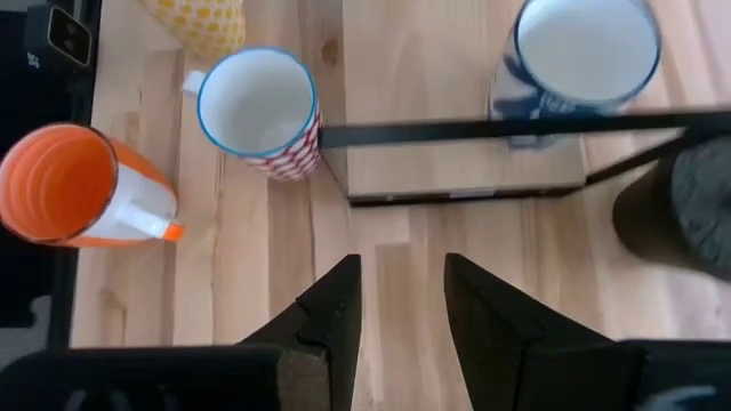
**Determine if the end effector, advanced 0.3 meters along its pointing direction, would still be short of the orange-rimmed mug @ column 87, row 198.
[A] Yes
[B] No**
B

**Side offset from my fingertips to the orange-rimmed mug @ column 87, row 198?
[A] left 0.254 meters
[B] right 0.254 meters**
A

**Is the blue-patterned white mug @ column 579, row 61 less than 0.5 meters from where the fingers end?
[A] Yes
[B] No**
A

